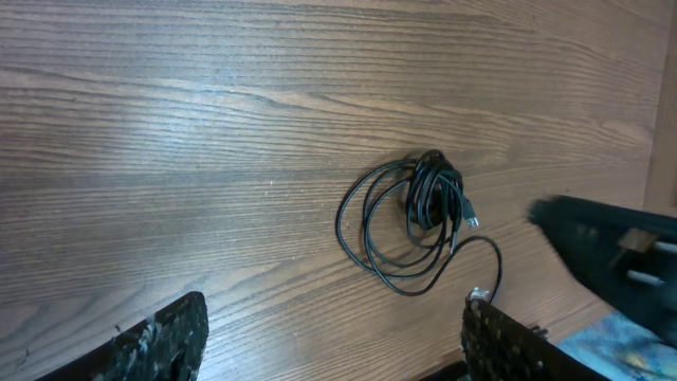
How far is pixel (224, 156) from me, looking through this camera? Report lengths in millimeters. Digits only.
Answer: 296
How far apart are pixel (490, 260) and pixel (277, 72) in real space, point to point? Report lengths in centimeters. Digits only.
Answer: 41.1
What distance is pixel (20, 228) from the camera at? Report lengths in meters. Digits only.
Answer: 0.233
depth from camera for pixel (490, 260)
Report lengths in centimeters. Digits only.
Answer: 51.7
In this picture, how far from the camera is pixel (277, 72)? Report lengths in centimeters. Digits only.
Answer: 30.9
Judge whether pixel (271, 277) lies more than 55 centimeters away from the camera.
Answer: No
